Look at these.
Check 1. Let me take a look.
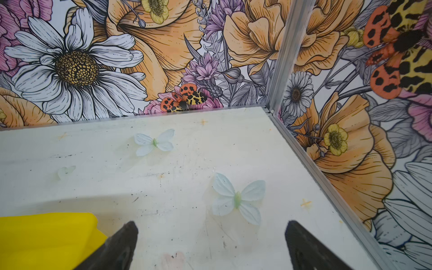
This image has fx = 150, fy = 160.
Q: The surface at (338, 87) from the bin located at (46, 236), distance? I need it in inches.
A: 21.2
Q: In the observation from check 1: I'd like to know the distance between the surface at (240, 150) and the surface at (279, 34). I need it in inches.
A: 12.8
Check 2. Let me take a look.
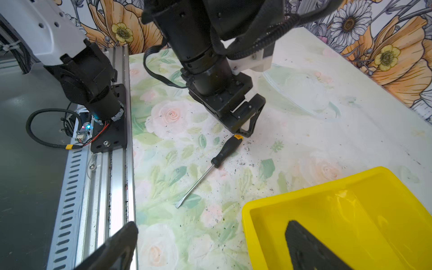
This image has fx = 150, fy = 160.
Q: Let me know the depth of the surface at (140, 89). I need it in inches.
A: 17.0
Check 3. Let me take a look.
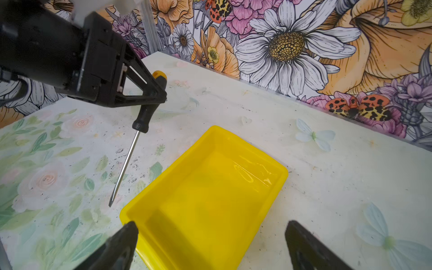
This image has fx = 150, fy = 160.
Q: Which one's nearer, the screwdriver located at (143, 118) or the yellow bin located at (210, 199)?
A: screwdriver
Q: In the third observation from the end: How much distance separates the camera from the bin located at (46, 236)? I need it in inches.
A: 7.5
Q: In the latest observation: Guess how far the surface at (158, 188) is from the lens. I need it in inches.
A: 10.7
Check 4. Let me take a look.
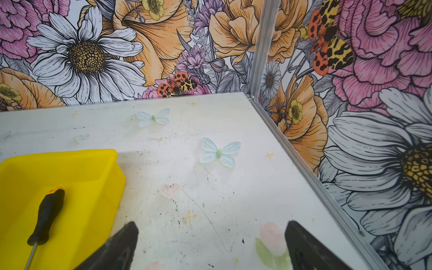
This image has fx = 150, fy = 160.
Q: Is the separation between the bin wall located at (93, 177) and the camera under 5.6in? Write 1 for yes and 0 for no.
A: 0
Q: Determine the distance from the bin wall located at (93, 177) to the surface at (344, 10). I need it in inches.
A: 22.2
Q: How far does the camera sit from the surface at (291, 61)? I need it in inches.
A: 16.7
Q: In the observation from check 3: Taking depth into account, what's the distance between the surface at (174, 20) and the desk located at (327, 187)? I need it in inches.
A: 31.1
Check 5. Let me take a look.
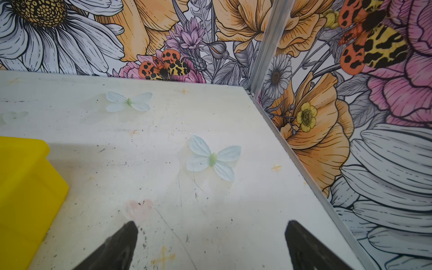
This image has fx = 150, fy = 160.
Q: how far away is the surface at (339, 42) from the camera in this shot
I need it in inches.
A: 11.3
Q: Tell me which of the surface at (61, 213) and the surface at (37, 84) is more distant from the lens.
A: surface at (37, 84)
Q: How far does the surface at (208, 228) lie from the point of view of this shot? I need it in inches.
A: 7.9
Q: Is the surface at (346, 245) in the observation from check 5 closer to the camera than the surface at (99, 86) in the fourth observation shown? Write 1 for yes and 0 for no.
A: 1
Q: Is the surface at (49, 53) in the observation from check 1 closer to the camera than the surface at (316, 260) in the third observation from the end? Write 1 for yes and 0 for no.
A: 0
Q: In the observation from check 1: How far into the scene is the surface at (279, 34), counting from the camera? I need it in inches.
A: 16.5
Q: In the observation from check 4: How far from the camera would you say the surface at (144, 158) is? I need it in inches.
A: 14.0
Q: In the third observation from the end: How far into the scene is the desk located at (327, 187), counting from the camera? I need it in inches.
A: 13.1
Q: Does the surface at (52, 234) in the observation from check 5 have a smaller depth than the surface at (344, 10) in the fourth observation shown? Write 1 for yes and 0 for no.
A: 1
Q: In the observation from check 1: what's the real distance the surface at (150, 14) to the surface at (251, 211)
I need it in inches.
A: 17.8
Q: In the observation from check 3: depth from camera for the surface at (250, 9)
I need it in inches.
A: 18.2
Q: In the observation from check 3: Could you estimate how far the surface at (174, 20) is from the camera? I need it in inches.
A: 25.8
